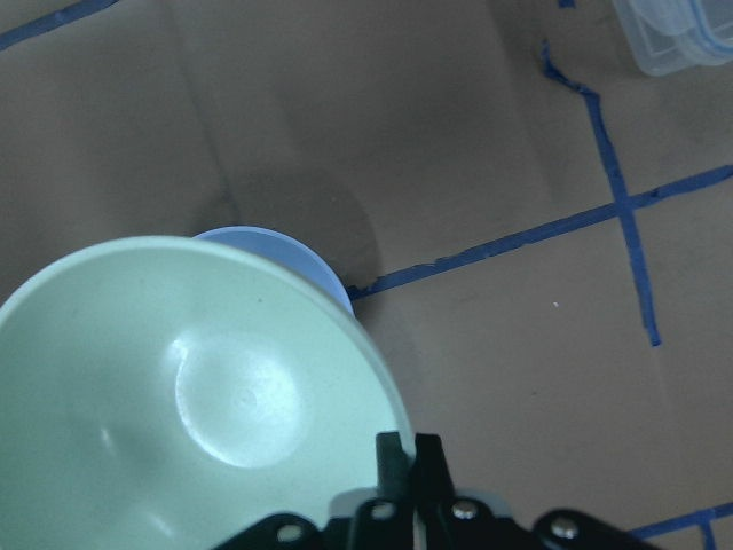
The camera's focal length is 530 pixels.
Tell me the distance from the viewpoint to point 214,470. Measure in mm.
Around 196 mm.
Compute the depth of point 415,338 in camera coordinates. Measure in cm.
Around 37.9 cm.
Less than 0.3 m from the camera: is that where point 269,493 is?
Yes.
